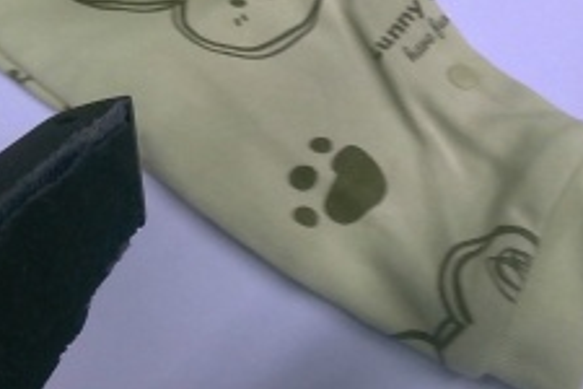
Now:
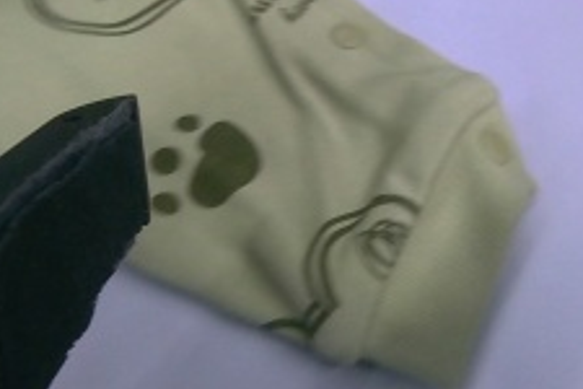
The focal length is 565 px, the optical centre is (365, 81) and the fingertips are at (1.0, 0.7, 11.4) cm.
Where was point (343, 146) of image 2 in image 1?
[462, 177]
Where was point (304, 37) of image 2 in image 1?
[425, 75]
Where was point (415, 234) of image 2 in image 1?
[537, 263]
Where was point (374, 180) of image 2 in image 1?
[493, 210]
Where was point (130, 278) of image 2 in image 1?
[277, 282]
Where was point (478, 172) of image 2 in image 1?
out of view
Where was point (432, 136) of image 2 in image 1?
[548, 176]
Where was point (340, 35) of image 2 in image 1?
[455, 75]
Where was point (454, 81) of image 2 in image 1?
[565, 127]
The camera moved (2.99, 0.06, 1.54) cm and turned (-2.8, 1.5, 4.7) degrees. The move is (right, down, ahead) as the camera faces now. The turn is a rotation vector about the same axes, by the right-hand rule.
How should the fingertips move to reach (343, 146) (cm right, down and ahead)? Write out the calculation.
Same point in image 1: (462, 177)
Lens distortion: small
With the camera's turn undone = (462, 177) rotated by (2.8, -1.5, -4.7) degrees = (453, 141)
Parallax in x = 453 - 343 = 110 px
Pixels from centre = 453 - 365 = 88 px
Depth = (focal length * move right - pixels from centre * move ahead) / parallax = (565 * 2.99 - 88 * 1.54) / 110 = (1689.35 - 135.52) / 110 = 1553.83 / 110 = 14.1 cm
Right of the camera = (x - centre x) * depth / focal length = (343 - 365) * 14.1 / 565 = -0.5 cm
Down from the camera = (y - centre y) * depth / focal length = (146 - 81) * 14.1 / 565 = 1.6 cm
From the fingertips = (right, down, depth) - fingertips = (-0.5, 1.6, 14.1) - (1.0, 0.7, 11.4) = (-1.5, 0.9, 2.7) cm
Between the fingers? no
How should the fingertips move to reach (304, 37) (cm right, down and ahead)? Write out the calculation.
Same point in image 1: (425, 75)
Lens distortion: small
With the camera's turn undone = (425, 75) rotated by (2.8, -1.5, -4.7) degrees = (408, 43)
Parallax in x = 408 - 304 = 104 px
Pixels from centre = 408 - 365 = 43 px
Depth = (focal length * move right - pixels from centre * move ahead) / parallax = (565 * 2.99 - 43 * 1.54) / 104 = (1689.35 - 66.22) / 104 = 1623.13 / 104 = 15.6 cm
Right of the camera = (x - centre x) * depth / focal length = (304 - 365) * 15.6 / 565 = -1.7 cm
Down from the camera = (y - centre y) * depth / focal length = (37 - 81) * 15.6 / 565 = -1.2 cm
From the fingertips = (right, down, depth) - fingertips = (-1.7, -1.2, 15.6) - (1.0, 0.7, 11.4) = (-2.7, -1.9, 4.2) cm
Between the fingers? no
